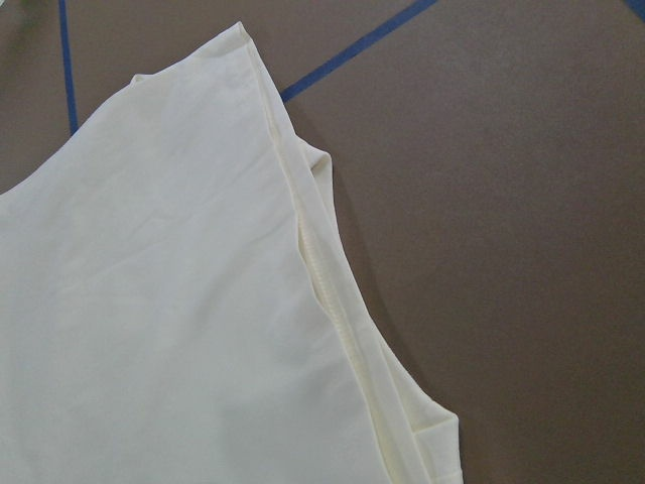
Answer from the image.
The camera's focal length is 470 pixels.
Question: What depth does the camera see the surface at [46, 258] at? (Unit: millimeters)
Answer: 383 millimeters from the camera.

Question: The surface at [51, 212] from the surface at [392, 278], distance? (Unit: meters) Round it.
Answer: Around 0.31 meters.

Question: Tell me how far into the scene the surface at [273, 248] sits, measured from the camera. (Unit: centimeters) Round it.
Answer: Depth: 29 centimeters.

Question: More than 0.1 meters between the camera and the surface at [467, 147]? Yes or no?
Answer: yes

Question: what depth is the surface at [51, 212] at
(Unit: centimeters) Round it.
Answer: The depth is 40 centimeters.

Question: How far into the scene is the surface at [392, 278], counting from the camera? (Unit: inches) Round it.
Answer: The surface at [392, 278] sits about 10 inches away.

